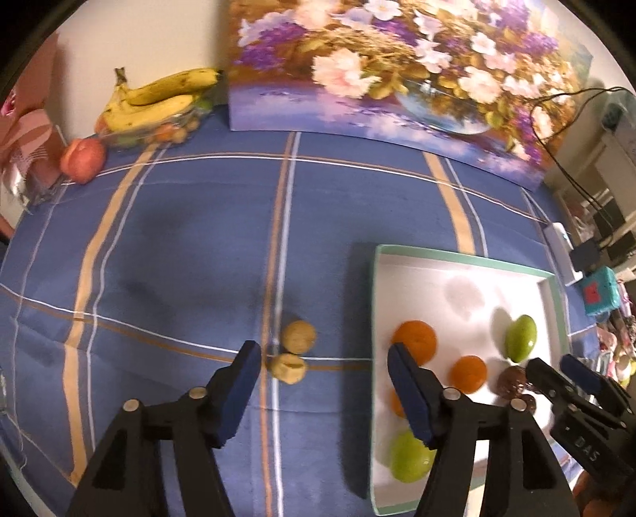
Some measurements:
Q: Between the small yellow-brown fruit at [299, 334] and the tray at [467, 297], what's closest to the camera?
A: the small yellow-brown fruit
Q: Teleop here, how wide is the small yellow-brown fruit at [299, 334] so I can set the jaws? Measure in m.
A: approximately 0.026 metres
